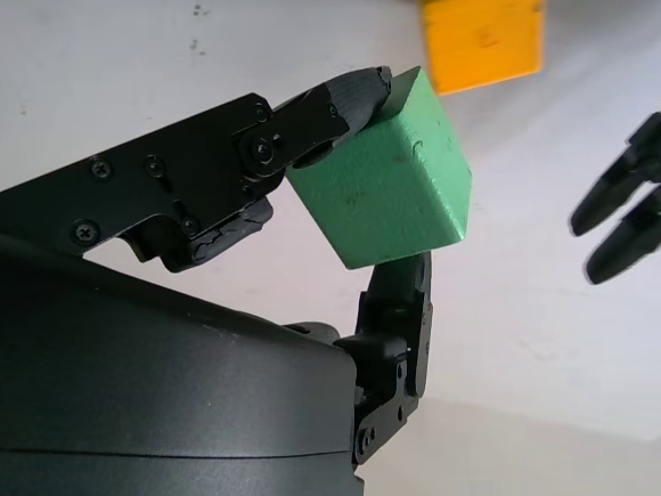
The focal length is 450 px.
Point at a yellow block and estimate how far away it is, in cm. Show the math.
Pixel: (483, 29)
Endpoints: (424, 31), (543, 31)
Size in pixels = 543 − 424 = 119 px
Real size ≈ 5.0 cm
Distance from the camera = focal length × real size / size in pixels = 450 × 5.0 / 119 = 18.9 cm
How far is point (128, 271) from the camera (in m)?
0.536
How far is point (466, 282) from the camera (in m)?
0.474
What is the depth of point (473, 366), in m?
0.612
